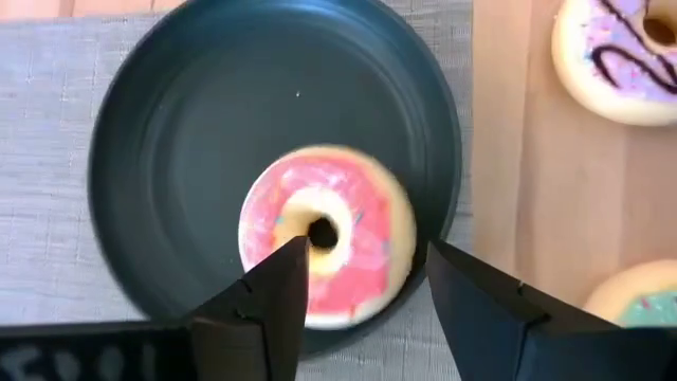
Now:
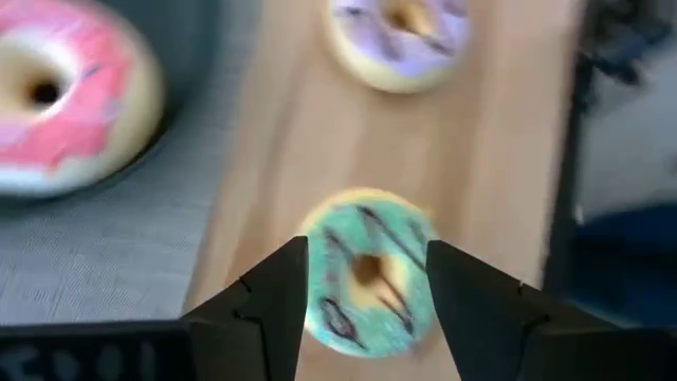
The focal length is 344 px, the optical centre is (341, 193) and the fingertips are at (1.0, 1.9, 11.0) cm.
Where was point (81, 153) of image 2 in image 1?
[371, 297]
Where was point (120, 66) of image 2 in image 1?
[379, 206]
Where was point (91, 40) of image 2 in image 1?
[352, 186]
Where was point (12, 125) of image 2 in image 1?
[318, 281]
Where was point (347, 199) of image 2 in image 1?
[654, 289]
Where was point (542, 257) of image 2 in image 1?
out of view
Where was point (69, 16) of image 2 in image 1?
[332, 169]
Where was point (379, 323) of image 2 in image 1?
out of view
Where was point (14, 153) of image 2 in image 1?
[323, 306]
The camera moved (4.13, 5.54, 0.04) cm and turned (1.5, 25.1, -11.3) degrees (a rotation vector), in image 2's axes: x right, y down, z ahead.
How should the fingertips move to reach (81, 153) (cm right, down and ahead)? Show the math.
Match in image 1: (371, 297)
Lens distortion: small
With the camera's turn undone = (371, 297) rotated by (-1.5, -25.1, 11.3) degrees = (191, 304)
Shift in y = 304 - 153 = 151 px
Pixels from centre = 304 - 193 = 111 px
Depth = (focal length · move down - pixels from centre · move ahead) / shift = (344 · 5.54 - 111 · 0.04) / 151 = (1905.76 - 4.44) / 151 = 1901.32 / 151 = 12.6 cm
Right of the camera ≈ -9.7 cm
Down from the camera ≈ -1.5 cm
Offset = (right, down, depth) - fingertips = (-9.7, -1.5, 12.6) - (1.0, 1.9, 11.0) = (-10.7, -3.4, 1.6) cm
Between the fingers? no
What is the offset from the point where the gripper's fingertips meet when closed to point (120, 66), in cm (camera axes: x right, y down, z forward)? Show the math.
Match in image 1: (379, 206)
Lens distortion: small
With the camera's turn undone = (379, 206) rotated by (-1.5, -25.1, 11.3) degrees = (220, 208)
Shift in y = 208 - 66 = 142 px
Pixels from centre = 208 - 193 = 15 px
Depth = (focal length · move down - pixels from centre · move ahead) / shift = (344 · 5.54 - 15 · 0.04) / 142 = (1905.76 - 0.6) / 142 = 1905.16 / 142 = 13.4 cm
Right of the camera ≈ -8.7 cm
Down from the camera ≈ -5.1 cm
Offset = (right, down, depth) - fingertips = (-8.7, -5.1, 13.4) - (1.0, 1.9, 11.0) = (-9.7, -7.0, 2.4) cm
Between the fingers? no
